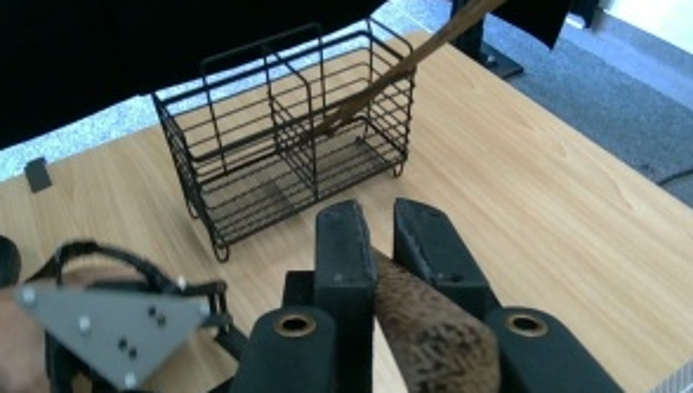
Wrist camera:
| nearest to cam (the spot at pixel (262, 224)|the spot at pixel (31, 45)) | The spot at pixel (262, 224) |
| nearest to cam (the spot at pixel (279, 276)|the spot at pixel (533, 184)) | The spot at pixel (279, 276) |
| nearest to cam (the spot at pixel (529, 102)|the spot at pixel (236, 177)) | The spot at pixel (236, 177) |
